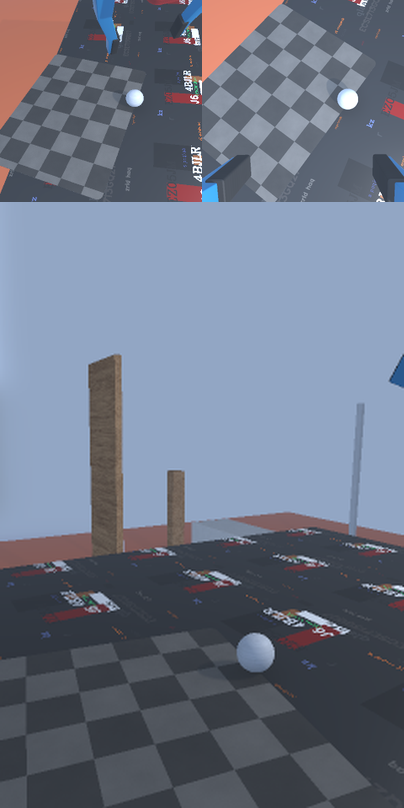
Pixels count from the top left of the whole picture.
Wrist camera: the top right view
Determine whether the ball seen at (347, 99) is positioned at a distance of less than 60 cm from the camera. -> yep
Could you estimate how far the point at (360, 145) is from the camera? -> around 41.3 cm
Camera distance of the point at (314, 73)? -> around 47.6 cm
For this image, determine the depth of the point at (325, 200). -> around 38.5 cm
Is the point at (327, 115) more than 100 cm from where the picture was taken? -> nope
